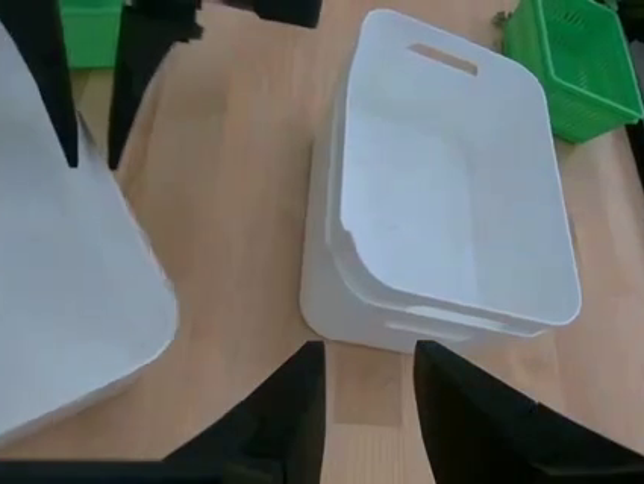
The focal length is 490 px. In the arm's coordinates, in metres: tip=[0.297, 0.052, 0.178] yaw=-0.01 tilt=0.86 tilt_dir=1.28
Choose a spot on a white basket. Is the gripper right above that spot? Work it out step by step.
White basket: at (438, 260)
Spot straight below the gripper: (236, 453)
Offset right in the image ≈ 0.135 m
Offset up in the image ≈ 0.138 m
Image right, in the arm's axes = (cos(yaw), sin(yaw)) = (cos(-0.01), sin(-0.01)) = (1.000, -0.010)
Image up, in the arm's axes = (-sin(yaw), cos(yaw)) = (0.010, 1.000)
Move = offset right × image right + offset up × image up = 0.135 × (1.000, -0.010) + 0.138 × (0.010, 1.000) = (0.136, 0.137) m
New position = tip + move = (0.297, 0.052) + (0.136, 0.137) = (0.433, 0.189) m
Length of the move = √(0.136² + 0.137²) = 0.193 m
Lined up (within 0.02 m)? 0.193 ≥ 0.02, so no
